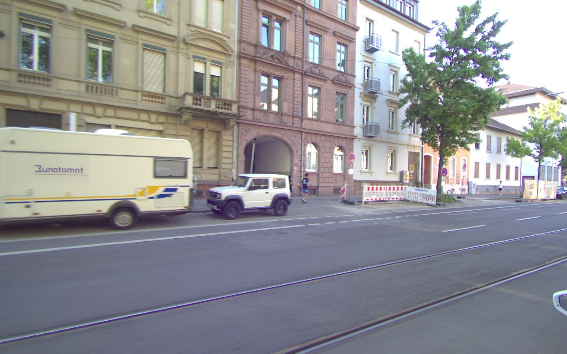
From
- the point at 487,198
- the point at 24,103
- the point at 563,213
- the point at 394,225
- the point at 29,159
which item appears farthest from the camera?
the point at 487,198

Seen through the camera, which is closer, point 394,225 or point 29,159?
point 29,159

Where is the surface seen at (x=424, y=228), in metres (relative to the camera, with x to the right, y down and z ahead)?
(4.46, 1.51, 9.31)

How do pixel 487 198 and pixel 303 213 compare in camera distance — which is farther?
pixel 487 198

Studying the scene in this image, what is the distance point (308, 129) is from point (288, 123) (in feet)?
5.20

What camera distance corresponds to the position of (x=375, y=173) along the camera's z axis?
80.4ft

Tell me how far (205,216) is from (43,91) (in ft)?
28.9

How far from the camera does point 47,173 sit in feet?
25.7

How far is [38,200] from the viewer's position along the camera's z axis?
25.3ft

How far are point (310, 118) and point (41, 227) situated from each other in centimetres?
1598

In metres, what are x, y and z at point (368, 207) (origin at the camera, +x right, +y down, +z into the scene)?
(4.57, 1.51, 16.07)

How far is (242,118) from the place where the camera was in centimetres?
1729

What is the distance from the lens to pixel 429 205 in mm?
18732

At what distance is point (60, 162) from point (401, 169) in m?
24.2

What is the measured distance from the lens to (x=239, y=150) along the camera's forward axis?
17508mm

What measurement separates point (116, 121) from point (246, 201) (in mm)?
7927

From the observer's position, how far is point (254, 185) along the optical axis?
12.8 m

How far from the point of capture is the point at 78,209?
8.18 metres

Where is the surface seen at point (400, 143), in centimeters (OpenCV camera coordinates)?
(1034, -311, 2620)

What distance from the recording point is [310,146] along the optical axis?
838 inches

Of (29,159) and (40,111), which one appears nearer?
(29,159)

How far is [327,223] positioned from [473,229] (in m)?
4.63

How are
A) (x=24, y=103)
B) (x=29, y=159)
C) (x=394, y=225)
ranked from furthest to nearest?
1. (x=24, y=103)
2. (x=394, y=225)
3. (x=29, y=159)
